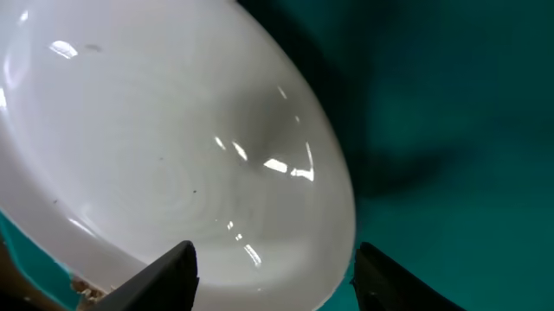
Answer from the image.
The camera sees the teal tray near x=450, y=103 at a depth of 88 mm.
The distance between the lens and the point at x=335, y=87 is 96 mm.
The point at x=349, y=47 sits 89 mm from the camera.
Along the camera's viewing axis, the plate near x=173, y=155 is 118 mm out.
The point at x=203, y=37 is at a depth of 89 mm.
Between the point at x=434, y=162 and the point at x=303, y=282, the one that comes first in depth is the point at x=434, y=162.
